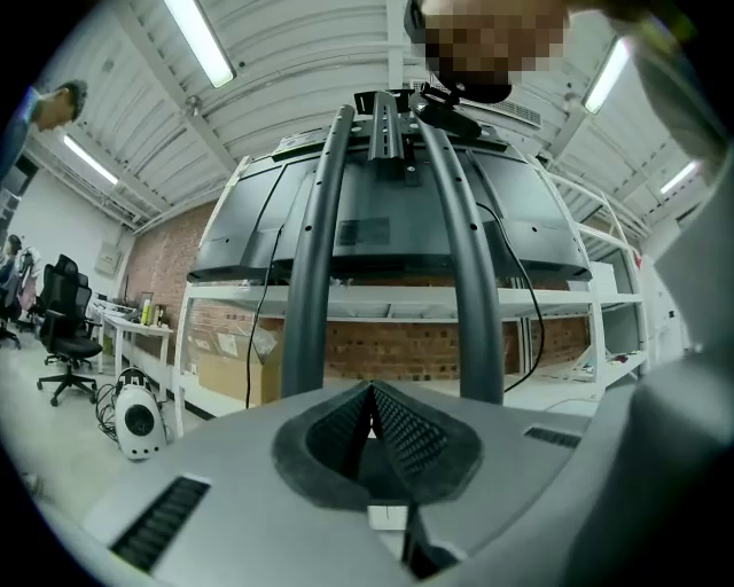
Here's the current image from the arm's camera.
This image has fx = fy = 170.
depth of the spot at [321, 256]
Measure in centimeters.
20 cm
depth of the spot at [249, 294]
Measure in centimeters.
56 cm
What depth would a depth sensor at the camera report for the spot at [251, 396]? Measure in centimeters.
45 cm
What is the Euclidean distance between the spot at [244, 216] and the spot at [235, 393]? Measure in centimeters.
57 cm
